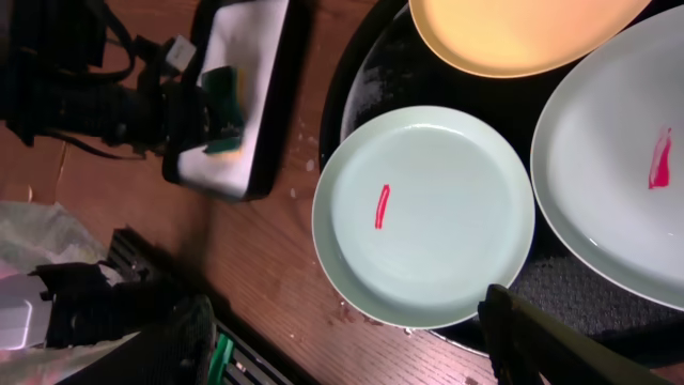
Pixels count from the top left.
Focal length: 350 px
Q: Are the gripper and the black tray @ (369, 64) aligned to within 0.02 m?
(A) Yes
(B) No
A: B
Q: how much do i slide the jaws over and up or down so they're lined up on the yellow plate @ (524, 33)
(A) 0.144 m left, 0.071 m up
(B) 0.144 m right, 0.071 m up
(C) 0.144 m right, 0.071 m down
(D) 0.144 m left, 0.071 m down
A: B
Q: How far in the gripper's pointing direction does the yellow plate @ (524, 33) lie beyond the fingertips?
(A) 0.330 m
(B) 0.107 m
(C) 0.227 m
(D) 0.156 m
A: C
